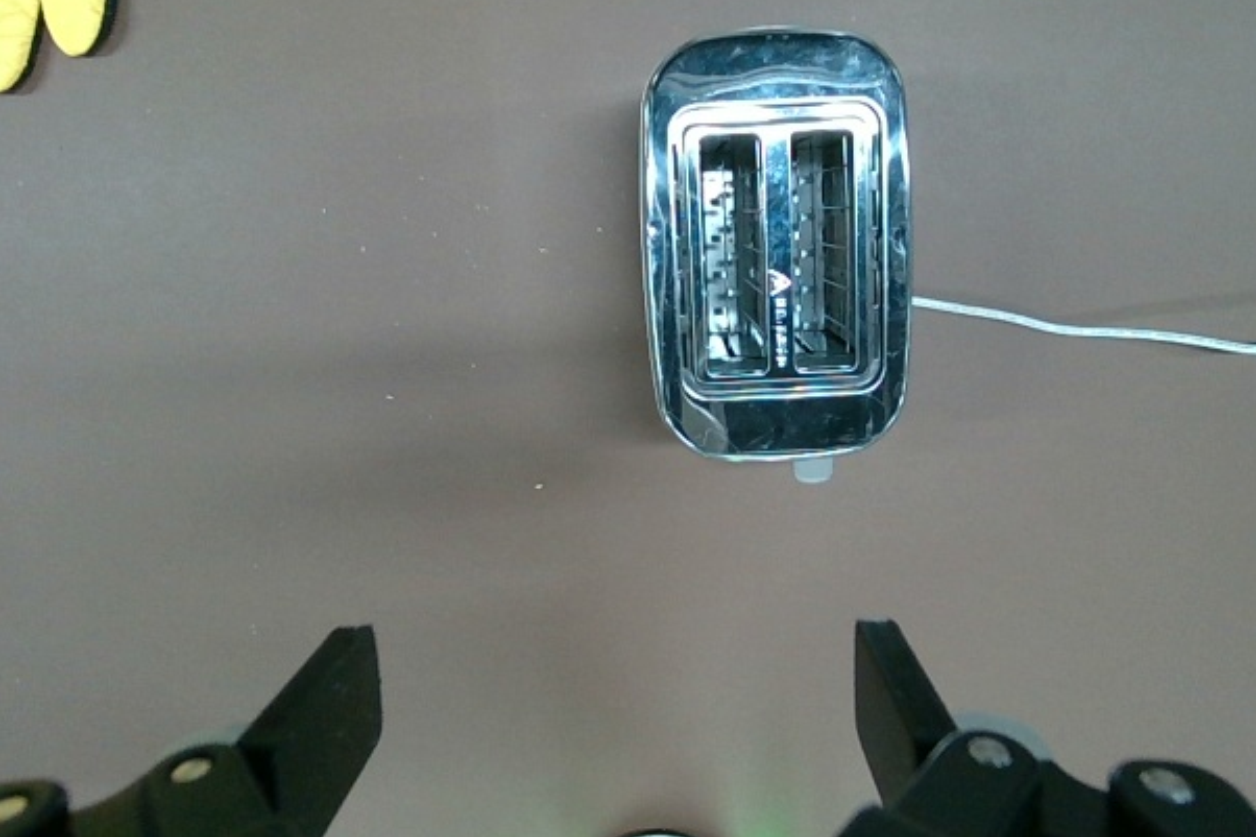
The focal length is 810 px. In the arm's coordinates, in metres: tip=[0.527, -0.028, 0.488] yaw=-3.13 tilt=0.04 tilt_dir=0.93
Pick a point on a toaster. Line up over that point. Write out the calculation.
Toaster: pixel (777, 272)
Spot straight below the gripper: (659, 366)
Gap right in the image ≈ 0.069 m
Gap up in the image ≈ 0.055 m
Image right, in the arm's axes = (cos(yaw), sin(yaw)) = (cos(-3.13), sin(-3.13)) = (-1.000, -0.012)
Image up, in the arm's axes = (-sin(yaw), cos(yaw)) = (0.012, -1.000)
Move = gap right · image right + gap up · image up = 0.069 · (-1.000, -0.012) + 0.055 · (0.012, -1.000) = (-0.068, -0.056) m
New position = tip + move = (0.527, -0.028) + (-0.068, -0.056) = (0.459, -0.084) m
Length of the move = √((-0.068)² + (-0.056)²) = 0.088 m
Already lined up (within 0.02 m)? 0.088 ≥ 0.02, so no
